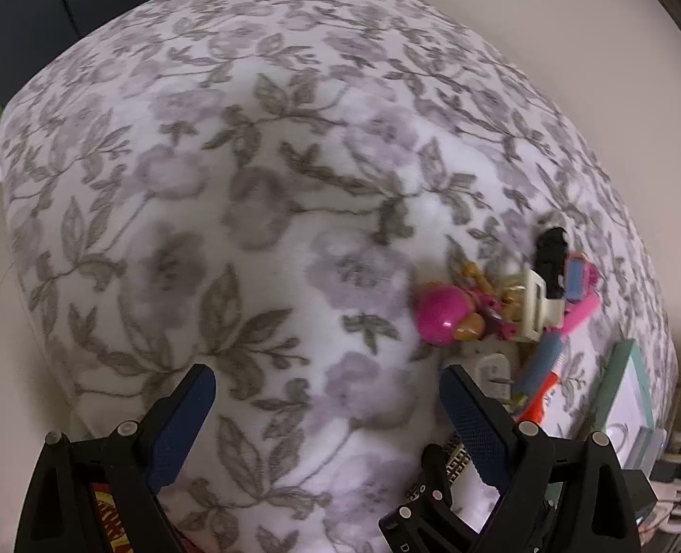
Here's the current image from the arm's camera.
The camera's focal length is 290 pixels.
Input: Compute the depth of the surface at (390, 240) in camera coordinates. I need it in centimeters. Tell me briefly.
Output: The z-distance from the camera to the surface at (390, 240) is 20.3 cm.
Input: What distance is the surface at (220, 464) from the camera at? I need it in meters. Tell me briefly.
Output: Seen from the camera, the surface at (220, 464) lies at a depth of 0.145 m.
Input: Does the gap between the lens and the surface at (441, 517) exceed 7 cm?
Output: Yes.
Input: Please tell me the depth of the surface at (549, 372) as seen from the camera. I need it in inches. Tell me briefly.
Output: From where the picture was taken, the surface at (549, 372) is about 6.7 in away.
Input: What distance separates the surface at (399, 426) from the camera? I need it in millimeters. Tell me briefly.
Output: The camera sees the surface at (399, 426) at a depth of 174 mm.
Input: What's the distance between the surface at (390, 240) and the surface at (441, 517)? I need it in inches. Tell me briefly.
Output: As the crow flies, the surface at (390, 240) to the surface at (441, 517) is 7.1 in.
